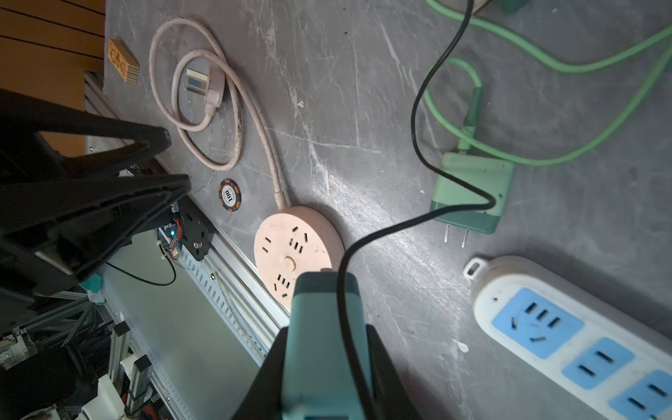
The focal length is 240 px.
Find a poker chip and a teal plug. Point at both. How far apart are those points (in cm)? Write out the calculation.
Poker chip: pixel (230, 195), depth: about 30.6 cm
Teal plug: pixel (312, 301), depth: about 8.5 cm
Offset in the image plane: about 13.0 cm
Depth offset = 30.6 - 8.5 = 22.1 cm
Distance = sqrt(offset in the image plane^2 + depth offset^2) = sqrt(13.0^2 + 22.1^2) = 25.6 cm
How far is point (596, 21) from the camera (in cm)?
12.9
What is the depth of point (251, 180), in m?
0.28
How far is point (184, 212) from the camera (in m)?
0.35
